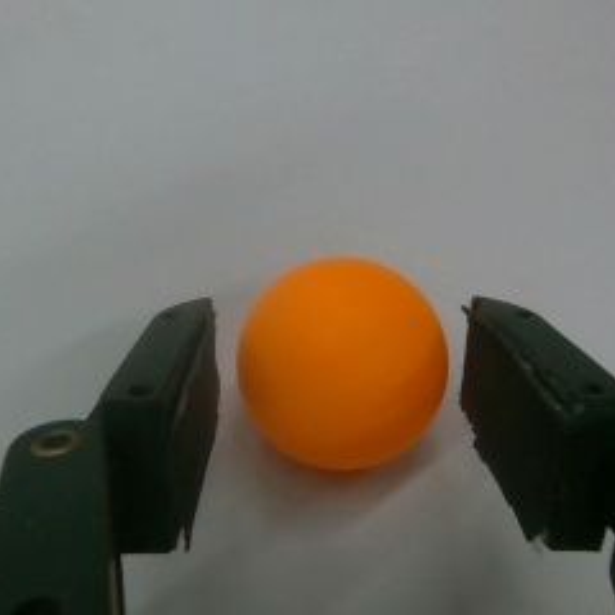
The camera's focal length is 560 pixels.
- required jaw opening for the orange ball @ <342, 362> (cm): 3.2
